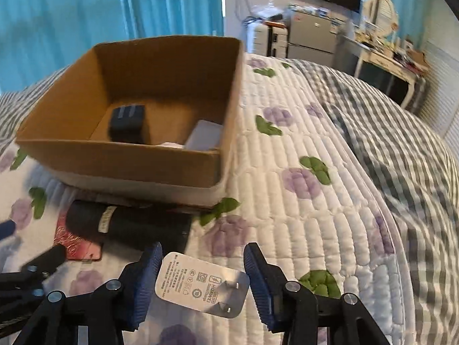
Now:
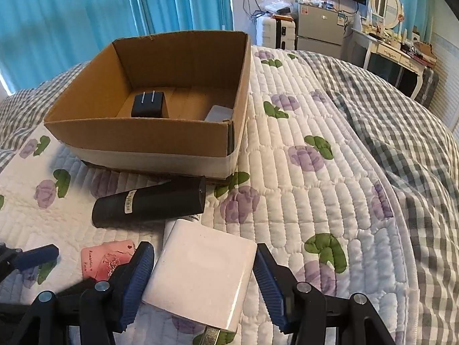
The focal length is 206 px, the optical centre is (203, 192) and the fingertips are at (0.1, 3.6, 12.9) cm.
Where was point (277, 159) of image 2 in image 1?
[270, 184]
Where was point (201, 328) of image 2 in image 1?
out of view
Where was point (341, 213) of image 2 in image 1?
[339, 248]
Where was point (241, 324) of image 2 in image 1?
out of view
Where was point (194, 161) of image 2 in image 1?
[178, 190]
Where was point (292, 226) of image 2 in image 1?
[285, 262]
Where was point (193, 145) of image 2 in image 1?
[176, 175]
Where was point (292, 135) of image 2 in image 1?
[286, 155]
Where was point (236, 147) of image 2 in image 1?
[223, 175]
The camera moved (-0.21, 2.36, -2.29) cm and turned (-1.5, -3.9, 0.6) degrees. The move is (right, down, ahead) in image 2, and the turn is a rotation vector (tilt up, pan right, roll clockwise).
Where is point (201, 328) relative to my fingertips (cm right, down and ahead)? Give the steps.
Same point in image 1: out of view, so can't triangulate
Depth ≈ 15.7 cm
Right of the camera ≈ -0.2 cm
Down from the camera ≈ 12.2 cm
From the fingertips = (right, down, depth) - fingertips = (-0.2, 12.2, 15.7) - (0.1, 3.6, 12.9) = (-0.3, 8.6, 2.8) cm
Between the fingers? no
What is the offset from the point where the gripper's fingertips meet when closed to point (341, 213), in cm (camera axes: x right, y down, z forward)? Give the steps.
Same point in image 1: (339, 248)
Lens distortion: too large to triangulate
Depth ≈ 16.3 cm
Right of the camera ≈ 13.1 cm
Down from the camera ≈ 2.0 cm
From the fingertips = (right, down, depth) - fingertips = (13.1, 2.0, 16.3) - (0.1, 3.6, 12.9) = (13.0, -1.6, 3.4) cm
Between the fingers? no
